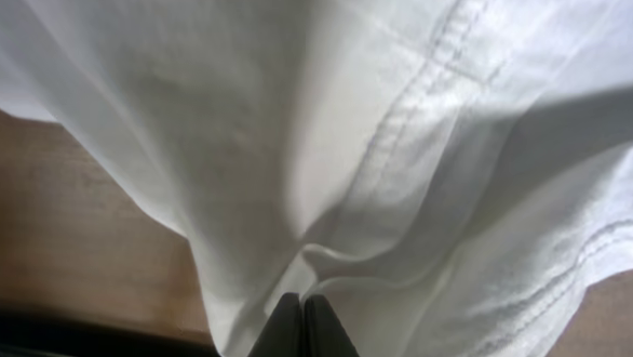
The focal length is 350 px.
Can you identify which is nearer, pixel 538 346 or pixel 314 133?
pixel 314 133

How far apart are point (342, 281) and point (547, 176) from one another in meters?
0.084

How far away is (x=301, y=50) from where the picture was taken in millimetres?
103

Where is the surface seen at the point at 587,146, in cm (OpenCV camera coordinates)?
(8.0, -0.9, 10.6)

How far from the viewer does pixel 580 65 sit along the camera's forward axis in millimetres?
94

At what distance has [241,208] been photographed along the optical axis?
0.140 metres

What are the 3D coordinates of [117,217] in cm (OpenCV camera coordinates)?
(-9.5, 1.9, 16.3)

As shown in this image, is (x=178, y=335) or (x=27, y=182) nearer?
(x=27, y=182)

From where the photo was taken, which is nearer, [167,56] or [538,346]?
[167,56]

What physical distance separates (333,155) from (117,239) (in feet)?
0.410

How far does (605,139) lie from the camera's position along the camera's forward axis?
0.339ft

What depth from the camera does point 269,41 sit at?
10.3 centimetres

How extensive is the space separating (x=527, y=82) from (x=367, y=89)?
0.044 metres

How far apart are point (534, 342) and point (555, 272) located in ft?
0.128

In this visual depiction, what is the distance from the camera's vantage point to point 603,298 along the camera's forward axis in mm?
141

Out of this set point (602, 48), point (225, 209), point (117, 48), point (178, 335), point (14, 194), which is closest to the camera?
point (602, 48)

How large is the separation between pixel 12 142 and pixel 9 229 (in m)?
0.072

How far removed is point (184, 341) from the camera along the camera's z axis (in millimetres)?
228

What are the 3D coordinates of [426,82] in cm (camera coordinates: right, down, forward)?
(3.1, -2.7, 10.2)

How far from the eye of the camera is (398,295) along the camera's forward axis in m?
0.149

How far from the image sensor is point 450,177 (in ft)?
0.385

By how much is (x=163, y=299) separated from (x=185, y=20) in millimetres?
161

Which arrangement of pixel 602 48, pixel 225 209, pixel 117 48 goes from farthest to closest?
pixel 225 209 > pixel 117 48 > pixel 602 48
